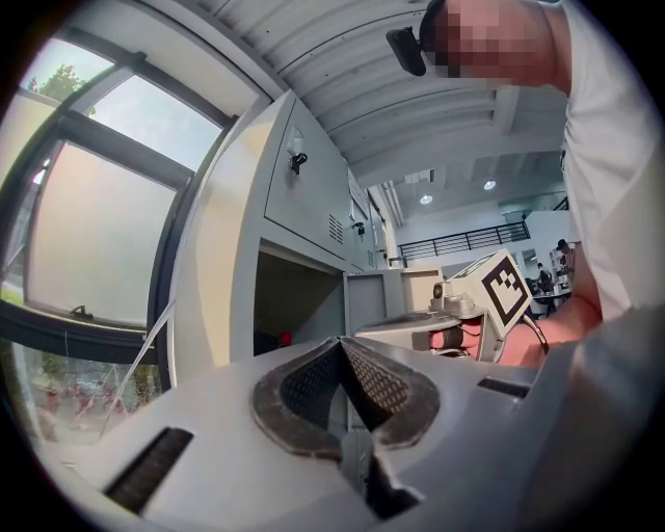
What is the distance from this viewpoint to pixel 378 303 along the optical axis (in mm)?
380

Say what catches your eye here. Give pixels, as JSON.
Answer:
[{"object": "window", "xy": [94, 229]}]

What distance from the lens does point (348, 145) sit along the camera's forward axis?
1549mm

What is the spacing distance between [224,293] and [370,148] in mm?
2036

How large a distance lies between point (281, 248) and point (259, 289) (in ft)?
1.412

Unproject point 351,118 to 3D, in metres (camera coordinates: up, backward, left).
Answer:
(1.442, -1.233, -0.178)

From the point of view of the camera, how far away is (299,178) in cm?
29.9

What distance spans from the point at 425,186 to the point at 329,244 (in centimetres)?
540.9

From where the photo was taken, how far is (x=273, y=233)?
0.734 ft

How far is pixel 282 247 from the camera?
241 mm

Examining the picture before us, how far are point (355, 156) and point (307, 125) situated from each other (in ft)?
5.413

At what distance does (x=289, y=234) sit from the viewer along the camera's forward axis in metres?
0.254

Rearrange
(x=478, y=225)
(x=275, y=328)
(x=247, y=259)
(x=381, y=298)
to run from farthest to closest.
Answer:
(x=478, y=225)
(x=275, y=328)
(x=381, y=298)
(x=247, y=259)

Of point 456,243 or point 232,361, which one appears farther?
point 456,243

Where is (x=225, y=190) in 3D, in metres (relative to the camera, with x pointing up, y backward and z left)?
(0.148, -0.266, 0.219)

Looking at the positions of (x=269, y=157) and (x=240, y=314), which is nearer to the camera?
(x=240, y=314)

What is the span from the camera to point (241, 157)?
0.281 m

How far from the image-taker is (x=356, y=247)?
52.8 centimetres
